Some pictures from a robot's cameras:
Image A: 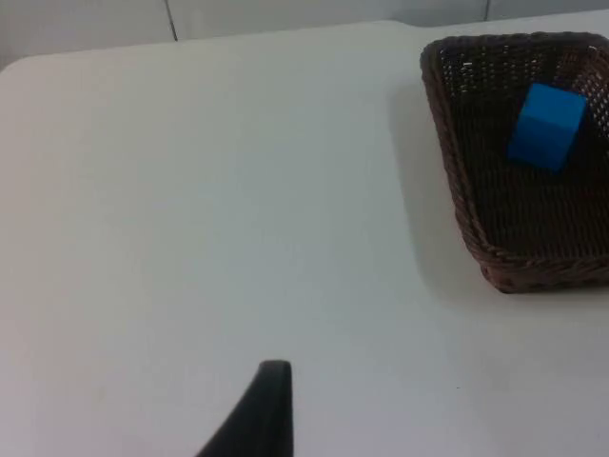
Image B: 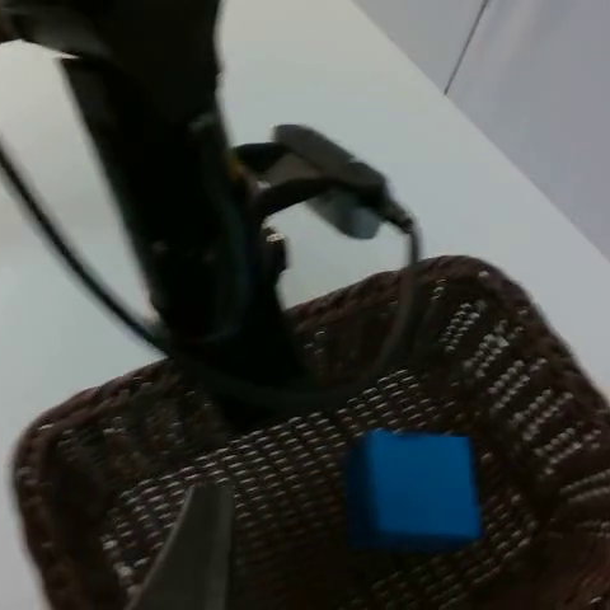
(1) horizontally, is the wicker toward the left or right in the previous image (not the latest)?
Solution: right
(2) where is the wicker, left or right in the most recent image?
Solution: left
